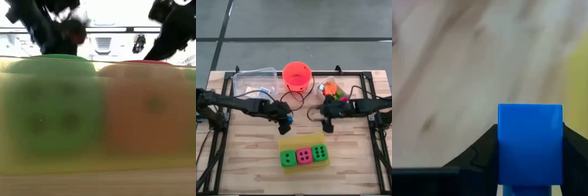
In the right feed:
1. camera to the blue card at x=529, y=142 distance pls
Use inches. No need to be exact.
Approximately 3in.
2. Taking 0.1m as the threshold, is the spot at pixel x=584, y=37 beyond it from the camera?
Yes.
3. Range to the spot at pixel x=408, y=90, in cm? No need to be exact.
Approximately 22cm.
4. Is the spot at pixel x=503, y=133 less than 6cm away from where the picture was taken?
No.
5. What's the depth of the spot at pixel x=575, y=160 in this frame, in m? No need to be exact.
Approximately 0.07m.
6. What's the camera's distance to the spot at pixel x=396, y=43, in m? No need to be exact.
Approximately 0.23m.
